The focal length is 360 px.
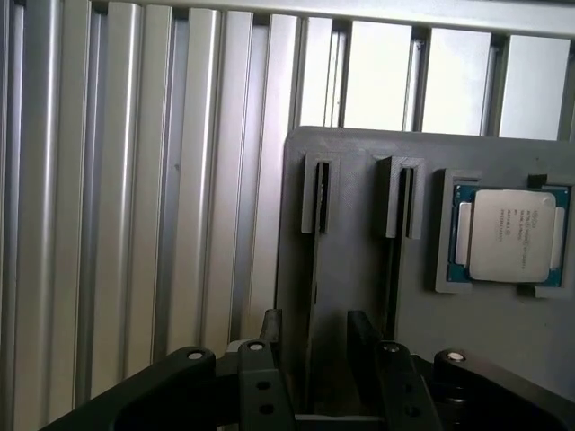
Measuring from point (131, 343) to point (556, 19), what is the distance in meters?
0.272

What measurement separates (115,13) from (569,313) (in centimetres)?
27.2

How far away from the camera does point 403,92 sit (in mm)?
177

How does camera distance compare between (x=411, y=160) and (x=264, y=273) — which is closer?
(x=411, y=160)

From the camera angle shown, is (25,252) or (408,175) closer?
(408,175)

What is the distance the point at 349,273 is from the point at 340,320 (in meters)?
0.024

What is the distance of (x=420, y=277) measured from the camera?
17.4 cm

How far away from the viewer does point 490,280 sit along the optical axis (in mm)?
163

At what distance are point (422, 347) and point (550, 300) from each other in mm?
68

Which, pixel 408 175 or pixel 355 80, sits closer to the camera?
pixel 408 175

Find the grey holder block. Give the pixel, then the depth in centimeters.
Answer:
(356, 261), 17.5 centimeters

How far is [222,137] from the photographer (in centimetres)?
17.9

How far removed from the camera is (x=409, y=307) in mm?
175

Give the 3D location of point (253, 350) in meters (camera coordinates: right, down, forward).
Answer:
(-0.010, 0.039, 0.104)

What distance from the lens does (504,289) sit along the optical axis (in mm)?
175

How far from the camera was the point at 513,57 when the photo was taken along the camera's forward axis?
17.6cm

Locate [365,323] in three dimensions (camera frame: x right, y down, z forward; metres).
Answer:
(0.031, 0.041, 0.137)

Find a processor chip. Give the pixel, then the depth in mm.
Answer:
(508,235), 159 mm

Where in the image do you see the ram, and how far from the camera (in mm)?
(314, 280), 170 mm

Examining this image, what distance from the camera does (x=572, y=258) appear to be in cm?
16.3
